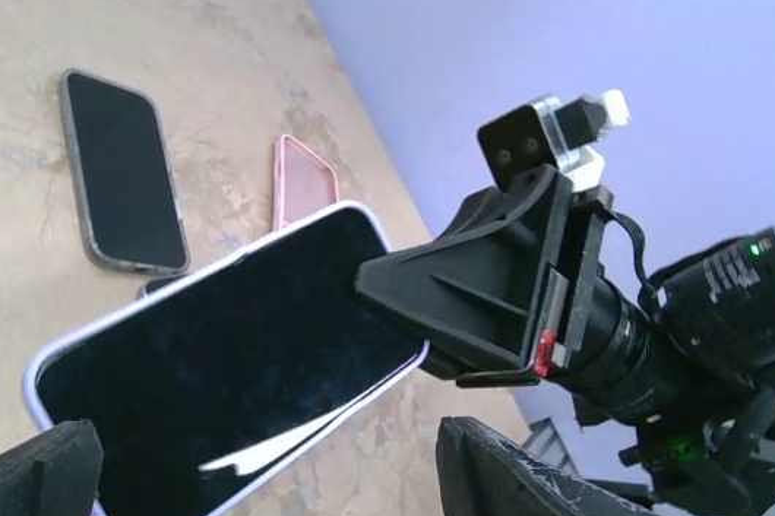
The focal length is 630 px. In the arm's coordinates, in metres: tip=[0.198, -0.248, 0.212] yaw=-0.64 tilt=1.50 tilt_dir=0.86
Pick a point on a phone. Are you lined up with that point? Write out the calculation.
Phone: pixel (236, 373)
Going straight down, the gripper lands at: (119, 508)
Offset right in the image ~ 0.023 m
Offset up in the image ~ 0.048 m
Image right, in the arm's axes = (cos(yaw), sin(yaw)) = (cos(-0.64), sin(-0.64)) = (0.802, -0.597)
Image up, in the arm's axes = (-sin(yaw), cos(yaw)) = (0.597, 0.802)
Move = offset right * image right + offset up * image up = 0.023 * (0.802, -0.597) + 0.048 * (0.597, 0.802) = (0.047, 0.025) m
Goal = tip + move = (0.198, -0.248) + (0.047, 0.025) = (0.245, -0.223) m
Distance to move = sqrt(0.047**2 + 0.025**2) = 0.053 m
Lined up (within 0.02 m)? 0.053 >= 0.02, so no
